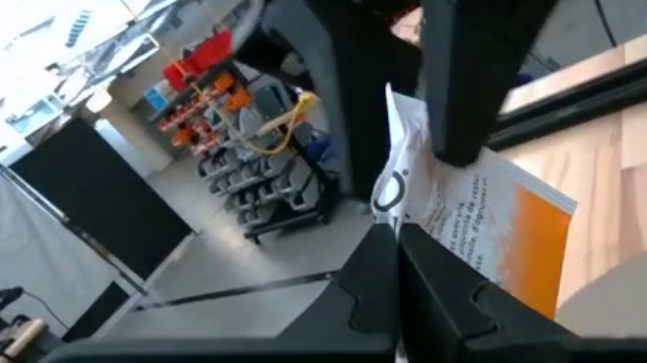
Input: what is distance of the spot at pixel (537, 112) to the camera
A. 1.81 metres
B. 1.08 metres
C. 3.03 metres
D. 0.64 metres
Output: D
Input: Please give distance of the spot at pixel (247, 199) from the spot at pixel (255, 228).
A. 0.27 metres
B. 0.52 metres
Output: A
Input: what depth is the spot at pixel (274, 48) at
A. 0.21 metres
B. 0.31 metres
Output: A
Input: Find the real distance, not the image one, between the spot at pixel (274, 48) and the spot at pixel (194, 199).
A. 2.39 metres
B. 5.25 metres
C. 1.09 metres
Output: B
Input: Tell me the distance from the camera to the spot at pixel (255, 228).
A. 15.51 metres
B. 32.25 metres
C. 7.46 metres
D. 3.59 metres
Output: D
Input: Less than 6 metres from the camera: is that where the spot at pixel (276, 205) is?
A. Yes
B. No
Output: A
